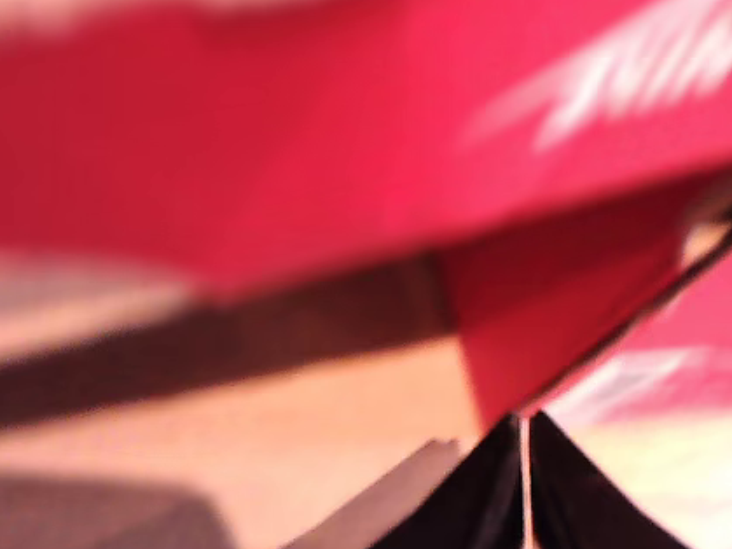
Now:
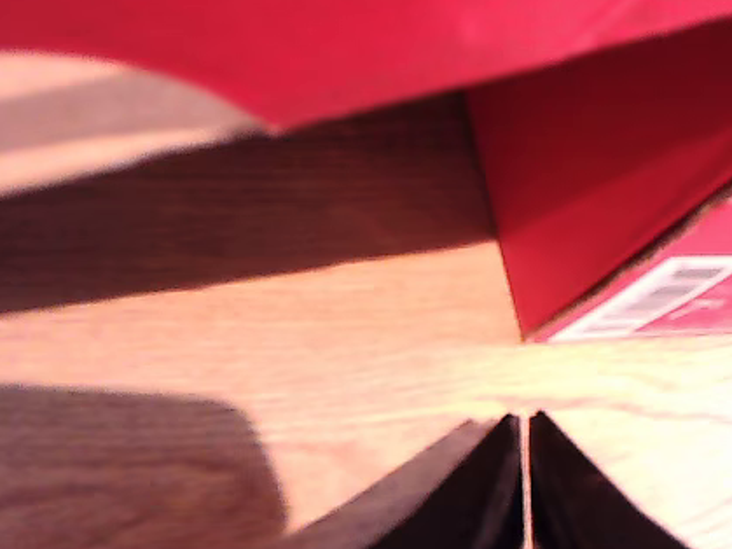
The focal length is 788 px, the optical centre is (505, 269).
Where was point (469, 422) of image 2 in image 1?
hidden
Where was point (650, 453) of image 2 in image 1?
hidden
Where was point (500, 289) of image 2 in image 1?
[460, 384]
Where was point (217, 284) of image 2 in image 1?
[183, 396]
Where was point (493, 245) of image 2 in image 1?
[452, 341]
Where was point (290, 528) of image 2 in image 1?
out of view
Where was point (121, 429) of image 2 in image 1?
[89, 548]
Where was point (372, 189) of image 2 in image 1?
[334, 294]
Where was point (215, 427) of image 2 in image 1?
[182, 541]
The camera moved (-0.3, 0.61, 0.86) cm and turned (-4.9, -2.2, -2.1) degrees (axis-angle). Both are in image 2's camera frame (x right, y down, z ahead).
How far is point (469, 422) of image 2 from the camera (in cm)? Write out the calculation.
Match in image 1: hidden, so can't triangulate
Depth ≈ 15.5 cm
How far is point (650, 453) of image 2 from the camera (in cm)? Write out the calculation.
Match in image 1: hidden, so can't triangulate
Depth ≈ 17.3 cm
